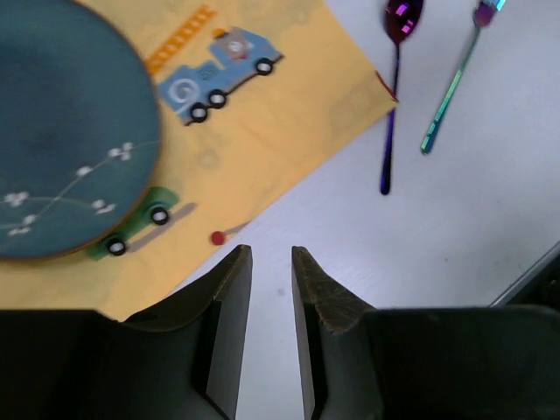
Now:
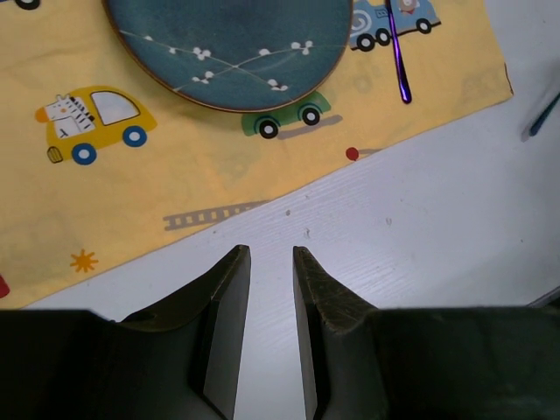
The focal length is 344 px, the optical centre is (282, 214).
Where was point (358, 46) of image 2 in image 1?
[192, 119]
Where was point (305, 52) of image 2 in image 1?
[125, 157]
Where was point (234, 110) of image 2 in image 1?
[61, 254]
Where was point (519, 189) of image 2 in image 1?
[428, 205]
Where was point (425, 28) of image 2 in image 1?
[266, 68]
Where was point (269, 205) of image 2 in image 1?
hidden
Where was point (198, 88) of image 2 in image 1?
[18, 242]
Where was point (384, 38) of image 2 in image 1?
[218, 100]
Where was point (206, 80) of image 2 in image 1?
[26, 227]
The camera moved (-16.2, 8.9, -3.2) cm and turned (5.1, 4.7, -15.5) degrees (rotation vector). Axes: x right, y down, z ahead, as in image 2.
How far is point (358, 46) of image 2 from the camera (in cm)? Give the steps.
Match in image 1: (192, 119)
Lens distortion: small
Corrected for the turn = (192, 119) rotated by (-5.1, -4.7, 15.5) degrees = (189, 125)
Parallax in x = 189 - 358 = -169 px
Pixels from centre = 189 - 282 = -93 px
Depth = (focal length · move right - pixels from centre · move ahead) / parallax = (344 · (-16.2) - (-93) · (-3.2)) / (-169) = (-5572.8 - 297.6) / (-169) = -5870.4 / (-169) = 34.7 cm
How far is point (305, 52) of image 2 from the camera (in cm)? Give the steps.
Match in image 1: (125, 157)
Lens distortion: small
Corrected for the turn = (125, 157) rotated by (-5.1, -4.7, 15.5) degrees = (110, 142)
Parallax in x = 110 - 305 = -195 px
Pixels from centre = 110 - 282 = -172 px
Depth = (focal length · move right - pixels from centre · move ahead) / parallax = (344 · (-16.2) - (-172) · (-3.2)) / (-195) = (-5572.8 - 550.4) / (-195) = -6123.2 / (-195) = 31.4 cm
